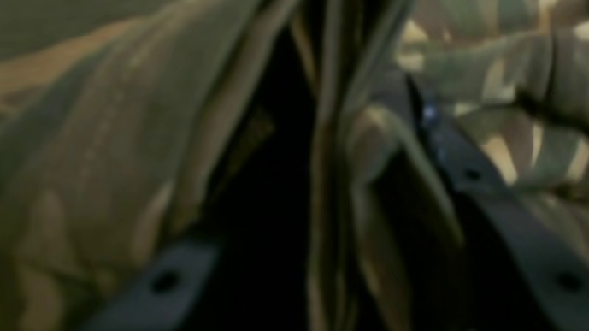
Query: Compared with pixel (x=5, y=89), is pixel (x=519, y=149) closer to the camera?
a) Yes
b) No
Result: b) No
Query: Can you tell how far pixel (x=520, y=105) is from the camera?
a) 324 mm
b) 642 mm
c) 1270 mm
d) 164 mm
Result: d) 164 mm
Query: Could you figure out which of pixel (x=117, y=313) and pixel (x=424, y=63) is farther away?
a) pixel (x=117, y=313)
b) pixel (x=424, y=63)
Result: b) pixel (x=424, y=63)
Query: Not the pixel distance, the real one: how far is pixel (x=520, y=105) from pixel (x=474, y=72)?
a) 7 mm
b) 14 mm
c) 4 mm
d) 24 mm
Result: d) 24 mm
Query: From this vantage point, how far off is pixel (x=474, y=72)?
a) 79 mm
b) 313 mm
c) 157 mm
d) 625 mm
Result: c) 157 mm
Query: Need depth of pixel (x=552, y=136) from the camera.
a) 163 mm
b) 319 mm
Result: a) 163 mm
